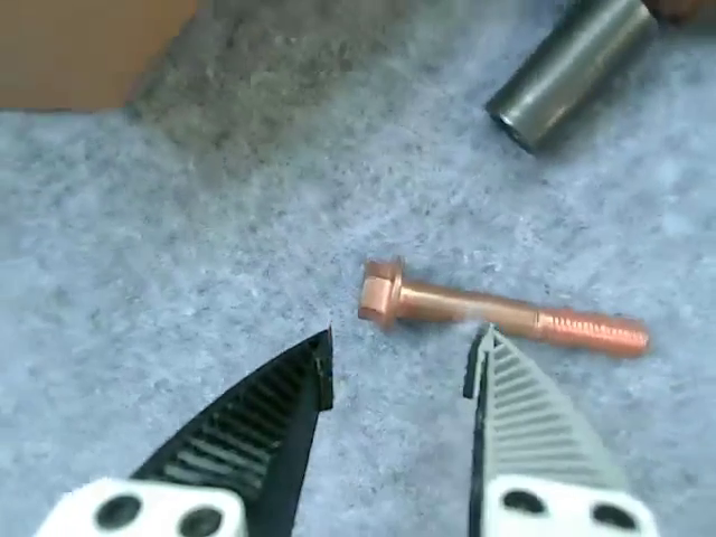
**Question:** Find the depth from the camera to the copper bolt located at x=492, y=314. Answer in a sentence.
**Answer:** The depth of the copper bolt located at x=492, y=314 is 0.130 m.

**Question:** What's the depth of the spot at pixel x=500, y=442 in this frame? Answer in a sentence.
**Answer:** The estimated depth of the spot at pixel x=500, y=442 from the camera is 0.085 m.

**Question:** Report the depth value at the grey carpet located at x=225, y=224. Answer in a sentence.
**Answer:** From where the picture was taken, the grey carpet located at x=225, y=224 is about 0.137 m away.

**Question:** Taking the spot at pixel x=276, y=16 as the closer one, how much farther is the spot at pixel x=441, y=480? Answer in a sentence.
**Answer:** The spot at pixel x=441, y=480 is farther from the camera than the spot at pixel x=276, y=16 by 0.029 m.

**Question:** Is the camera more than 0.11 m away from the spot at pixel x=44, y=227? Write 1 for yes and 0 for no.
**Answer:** 1

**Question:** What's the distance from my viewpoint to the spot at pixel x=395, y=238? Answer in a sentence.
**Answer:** By my estimate, the spot at pixel x=395, y=238 is 0.132 m from the camera.

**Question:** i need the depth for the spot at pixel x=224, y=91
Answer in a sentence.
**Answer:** The z-distance from the camera to the spot at pixel x=224, y=91 is 0.128 m.

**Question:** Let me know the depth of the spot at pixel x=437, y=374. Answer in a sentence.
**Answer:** In this image, the depth of the spot at pixel x=437, y=374 is roughly 0.141 m.

